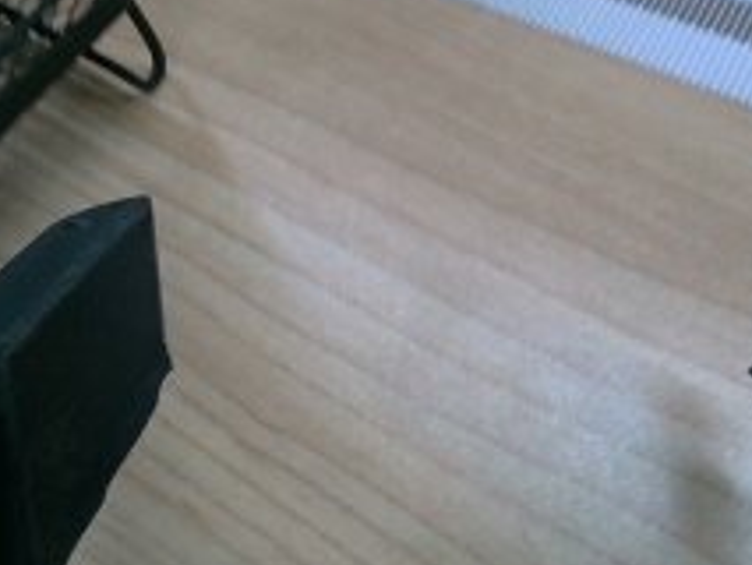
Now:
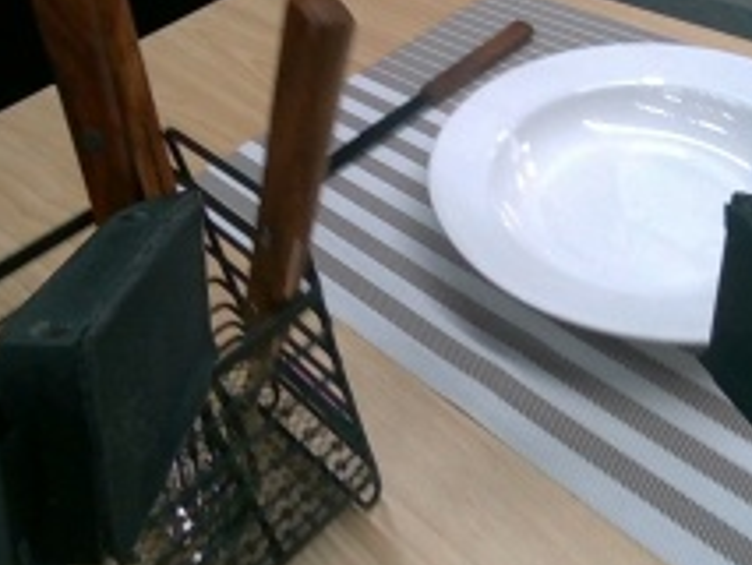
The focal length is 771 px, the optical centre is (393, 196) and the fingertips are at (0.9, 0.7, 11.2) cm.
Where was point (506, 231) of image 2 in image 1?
out of view
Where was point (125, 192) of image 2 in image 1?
out of view
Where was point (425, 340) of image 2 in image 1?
out of view
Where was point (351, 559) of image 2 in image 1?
[117, 157]
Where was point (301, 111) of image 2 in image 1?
out of view
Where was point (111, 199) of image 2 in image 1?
out of view
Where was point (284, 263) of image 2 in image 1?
out of view
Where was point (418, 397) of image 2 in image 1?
out of view
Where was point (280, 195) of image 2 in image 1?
out of view
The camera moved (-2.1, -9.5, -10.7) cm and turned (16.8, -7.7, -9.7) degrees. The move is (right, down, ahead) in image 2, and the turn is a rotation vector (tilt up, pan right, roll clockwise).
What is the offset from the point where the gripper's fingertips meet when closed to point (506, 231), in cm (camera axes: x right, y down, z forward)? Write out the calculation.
Match in image 1: out of view, so can't triangulate
Depth by eye ≈ 34.9 cm
Right of the camera = (x − centre x) × depth / focal length = (506 − 393) × 34.9 / 771 = 5.1 cm
Down from the camera = (y − centre y) × depth / focal length = (231 − 196) × 34.9 / 771 = 1.6 cm
From the fingertips = (right, down, depth) − fingertips = (5.1, 1.6, 34.9) − (0.9, 0.7, 11.2) = (4.2, 0.9, 23.7) cm
If I closed now, would that point be between the fingertips? no
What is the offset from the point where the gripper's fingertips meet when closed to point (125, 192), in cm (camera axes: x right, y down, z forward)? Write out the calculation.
Match in image 1: out of view, so can't triangulate
Depth by eye ≈ 22.6 cm
Right of the camera = (x − centre x) × depth / focal length = (125 − 393) × 22.6 / 771 = -7.9 cm
Down from the camera = (y − centre y) × depth / focal length = (192 − 196) × 22.6 / 771 = -0.1 cm
From the fingertips = (right, down, depth) − fingertips = (-7.9, -0.1, 22.6) − (0.9, 0.7, 11.2) = (-8.8, -0.8, 11.4) cm
If I closed now, would that point be between the fingertips? no
